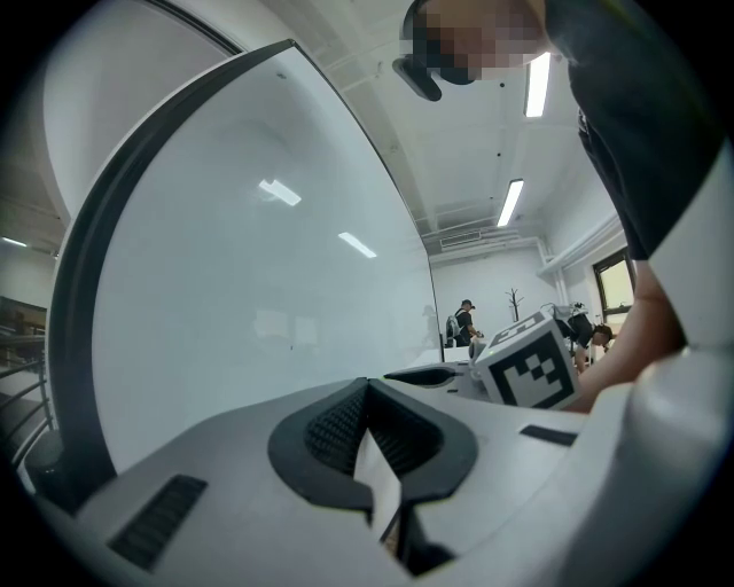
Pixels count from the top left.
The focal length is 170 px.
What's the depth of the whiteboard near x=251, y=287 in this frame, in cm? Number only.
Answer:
10.0
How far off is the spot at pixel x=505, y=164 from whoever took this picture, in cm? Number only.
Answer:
197.8
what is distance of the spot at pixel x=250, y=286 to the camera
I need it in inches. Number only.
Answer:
3.9
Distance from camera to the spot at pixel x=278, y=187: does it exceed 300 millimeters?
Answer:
No
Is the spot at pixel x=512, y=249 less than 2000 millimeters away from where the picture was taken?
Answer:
No
